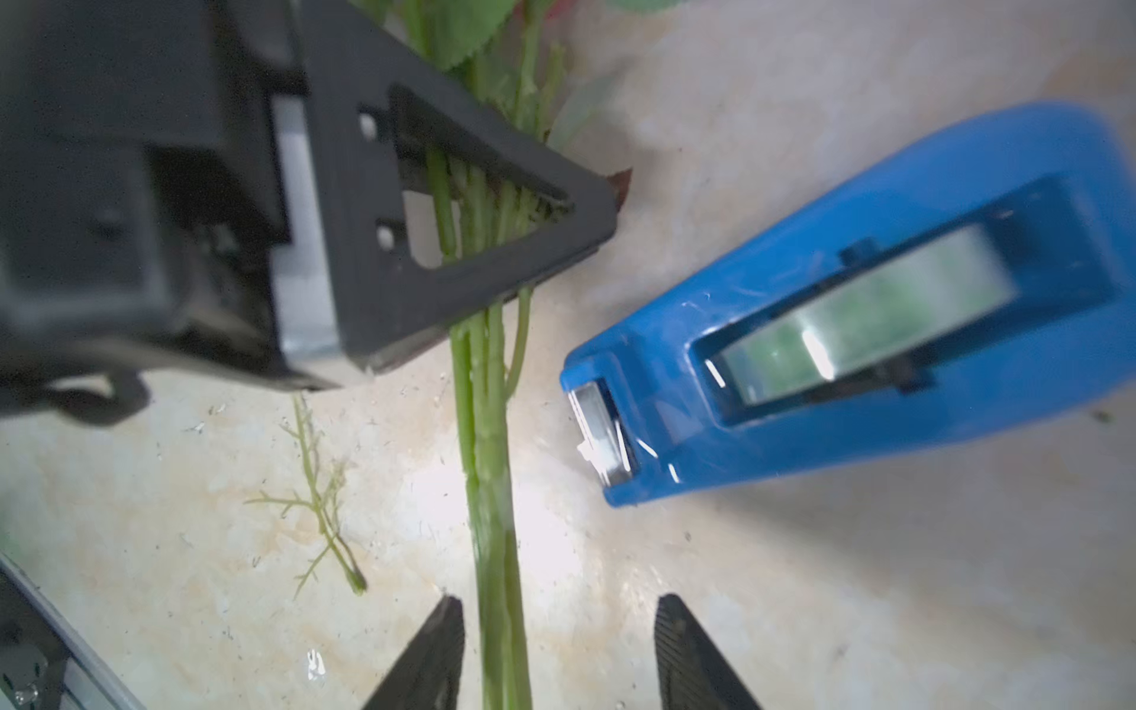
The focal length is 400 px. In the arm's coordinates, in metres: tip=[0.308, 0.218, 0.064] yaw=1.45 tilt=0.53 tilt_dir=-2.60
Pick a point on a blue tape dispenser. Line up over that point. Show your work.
Blue tape dispenser: at (925, 314)
Spot straight below the gripper: (614, 508)
Error right in the picture ≈ 0.065 m
Error up in the picture ≈ 0.061 m
Picture right, in the arm's axes = (cos(yaw), sin(yaw)) = (cos(1.45), sin(1.45)) = (0.121, 0.993)
Picture up, in the arm's axes = (-sin(yaw), cos(yaw)) = (-0.993, 0.121)
Move = error right × picture right + error up × picture up = 0.065 × (0.121, 0.993) + 0.061 × (-0.993, 0.121) = (-0.053, 0.072) m
Target = tip + move = (0.308, 0.218) + (-0.053, 0.072) = (0.255, 0.290) m
Distance to move = √((-0.053)² + 0.072²) = 0.089 m
Lined up to begin with (within 0.02 m)? 0.089 ≥ 0.02, so no
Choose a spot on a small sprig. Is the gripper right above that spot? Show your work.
Small sprig: at (321, 504)
Spot straight below the gripper: (614, 508)
Error right in the picture ≈ -0.146 m
Error up in the picture ≈ -0.019 m
Picture right, in the arm's axes = (cos(yaw), sin(yaw)) = (cos(1.45), sin(1.45)) = (0.121, 0.993)
Picture up, in the arm's axes = (-sin(yaw), cos(yaw)) = (-0.993, 0.121)
Move = error right × picture right + error up × picture up = -0.146 × (0.121, 0.993) + (-0.019) × (-0.993, 0.121) = (0.001, -0.147) m
Target = tip + move = (0.308, 0.218) + (0.001, -0.147) = (0.309, 0.071) m
Distance to move = √(0.001² + (-0.147)²) = 0.147 m
Lined up (within 0.02 m)? 0.147 ≥ 0.02, so no
